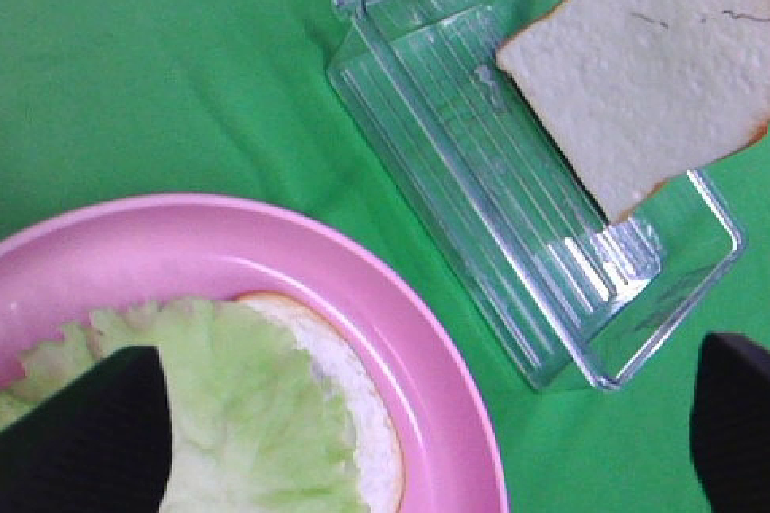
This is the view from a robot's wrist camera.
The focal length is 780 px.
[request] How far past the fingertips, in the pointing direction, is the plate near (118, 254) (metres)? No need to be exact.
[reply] 0.14
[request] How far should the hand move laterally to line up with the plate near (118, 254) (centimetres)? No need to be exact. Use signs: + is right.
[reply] -10
